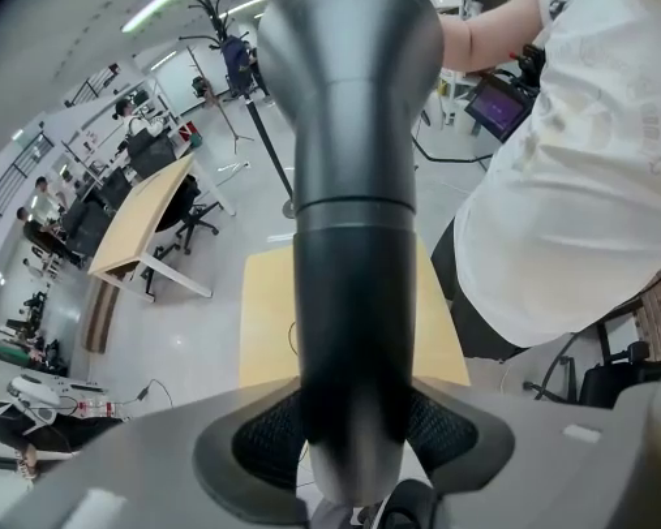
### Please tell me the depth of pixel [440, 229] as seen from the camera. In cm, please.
150.0 cm

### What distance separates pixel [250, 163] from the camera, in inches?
99.8 in

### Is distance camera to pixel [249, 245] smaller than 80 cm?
Nope

